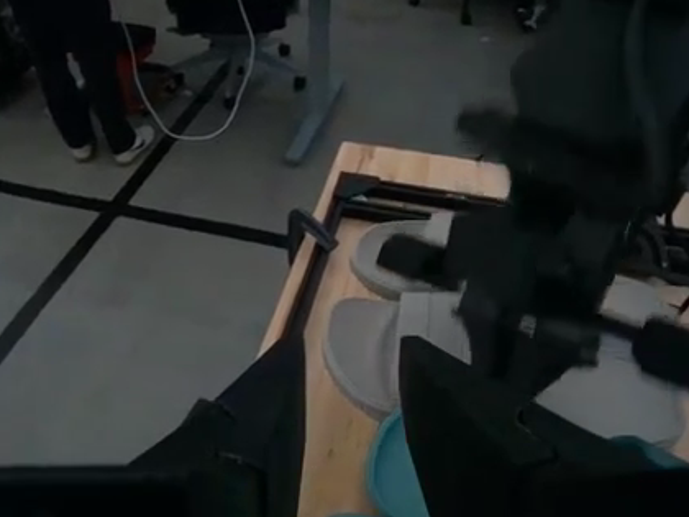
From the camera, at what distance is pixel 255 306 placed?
172.2 centimetres

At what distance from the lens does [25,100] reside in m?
2.531

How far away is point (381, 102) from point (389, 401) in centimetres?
245.0

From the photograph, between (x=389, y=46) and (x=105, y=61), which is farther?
(x=389, y=46)

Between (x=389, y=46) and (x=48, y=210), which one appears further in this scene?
(x=389, y=46)

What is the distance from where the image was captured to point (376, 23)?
10.834ft

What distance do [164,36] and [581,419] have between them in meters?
2.904

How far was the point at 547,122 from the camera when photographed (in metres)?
0.225

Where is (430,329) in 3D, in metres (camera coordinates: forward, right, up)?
(0.392, 0.062, -0.052)

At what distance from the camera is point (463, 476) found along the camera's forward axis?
7.3 cm

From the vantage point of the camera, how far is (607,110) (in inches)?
8.56

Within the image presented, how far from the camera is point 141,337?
160.2cm

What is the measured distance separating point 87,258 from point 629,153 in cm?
190.6

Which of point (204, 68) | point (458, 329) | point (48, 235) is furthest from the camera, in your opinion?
point (204, 68)

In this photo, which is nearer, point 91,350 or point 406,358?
point 406,358

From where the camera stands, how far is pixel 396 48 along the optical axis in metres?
3.083

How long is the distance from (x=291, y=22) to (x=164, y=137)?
3.743 ft

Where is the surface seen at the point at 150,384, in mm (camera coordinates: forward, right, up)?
(1487, -563, -365)

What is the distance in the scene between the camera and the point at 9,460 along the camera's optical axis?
1303mm

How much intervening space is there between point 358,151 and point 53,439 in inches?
44.82

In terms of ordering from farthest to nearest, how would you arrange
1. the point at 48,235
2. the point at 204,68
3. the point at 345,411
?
the point at 204,68
the point at 48,235
the point at 345,411

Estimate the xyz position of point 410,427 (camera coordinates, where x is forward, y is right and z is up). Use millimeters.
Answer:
(96, 12, -30)

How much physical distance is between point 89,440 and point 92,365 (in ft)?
0.806
